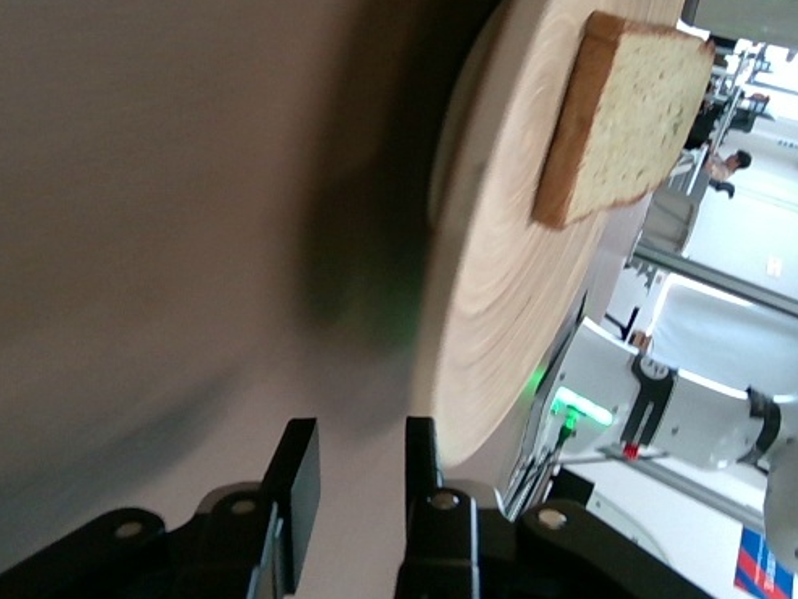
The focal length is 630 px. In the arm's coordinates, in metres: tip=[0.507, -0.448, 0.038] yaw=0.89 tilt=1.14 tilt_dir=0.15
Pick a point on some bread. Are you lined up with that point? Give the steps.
Bread: at (641, 76)
Where the gripper would land if it went straight down: (241, 383)
Gap right in the image ≈ 0.187 m
Gap up in the image ≈ 0.022 m
Image right, in the arm's axes = (cos(yaw), sin(yaw)) = (cos(0.89), sin(0.89)) = (0.629, 0.777)
Image up, in the arm's axes = (-sin(yaw), cos(yaw)) = (-0.777, 0.629)
Move = gap right × image right + gap up × image up = 0.187 × (0.629, 0.777) + 0.022 × (-0.777, 0.629) = (0.101, 0.159) m
Goal = tip + move = (0.507, -0.448) + (0.101, 0.159) = (0.608, -0.289) m
Length of the move = √(0.101² + 0.159²) = 0.188 m
Lined up (within 0.02 m)? 0.188 ≥ 0.02, so no
